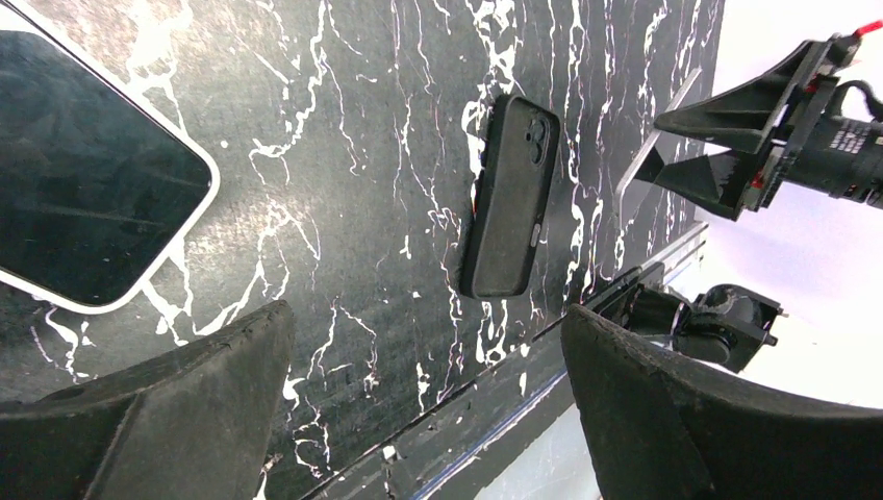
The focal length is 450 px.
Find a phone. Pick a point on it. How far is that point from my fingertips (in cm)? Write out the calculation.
Where the fingertips would meet: at (426, 308), depth ≈ 14.9 cm
Phone: at (525, 125), depth ≈ 34.2 cm
Ahead = object depth - fingertip depth = 34.2 - 14.9 = 19.3 cm
Right of the fingertips ≈ 7.2 cm
Down from the fingertips ≈ -11.6 cm
Straight-line distance = √(ahead² + right² + down²) = √(19.3² + 7.2² + (-11.6)²) = 23.6 cm
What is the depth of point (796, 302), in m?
0.688
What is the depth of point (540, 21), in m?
0.332
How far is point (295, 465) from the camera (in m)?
0.260
